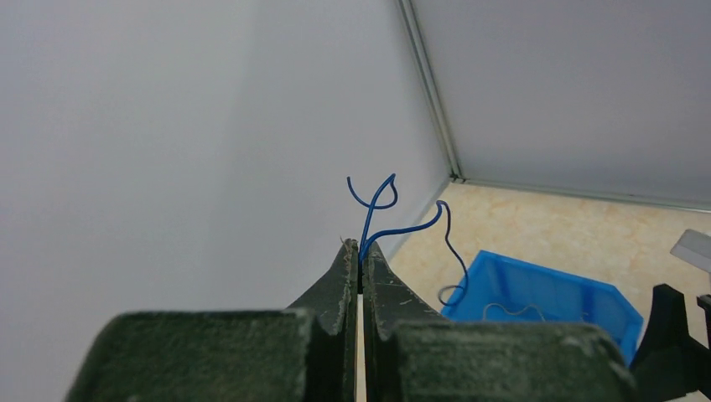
Operator: What is the distance between the camera and the spot at <541, 43> in meters? Answer in JSON.
Robot: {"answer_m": 0.703}
Operator: How far is the spot at <38, 296> from the spot at <542, 239> in meters? Answer in JSON.
Robot: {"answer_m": 0.833}
Operator: please estimate depth for the spot at <279, 296>
(Unit: meters) Answer in JSON.
Robot: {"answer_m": 0.701}
Operator: If I'm looking through this camera, how far away is the spot at <212, 153> in meters? Answer in JSON.
Robot: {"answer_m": 0.572}
